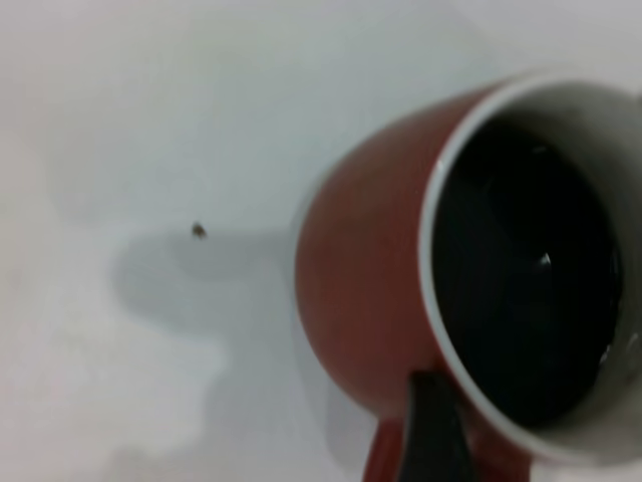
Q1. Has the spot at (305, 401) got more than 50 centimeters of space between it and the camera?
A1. No

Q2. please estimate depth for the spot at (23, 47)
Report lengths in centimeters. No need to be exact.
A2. Estimated at 19 centimeters.

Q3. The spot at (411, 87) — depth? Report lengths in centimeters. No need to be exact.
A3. About 22 centimeters.

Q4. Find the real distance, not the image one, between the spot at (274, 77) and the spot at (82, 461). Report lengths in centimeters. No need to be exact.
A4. About 14 centimeters, straight-line.

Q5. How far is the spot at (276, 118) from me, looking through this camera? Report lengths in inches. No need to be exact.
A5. It's roughly 8 inches from the lens.

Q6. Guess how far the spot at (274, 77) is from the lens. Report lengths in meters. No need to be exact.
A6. Roughly 0.21 meters from the viewpoint.

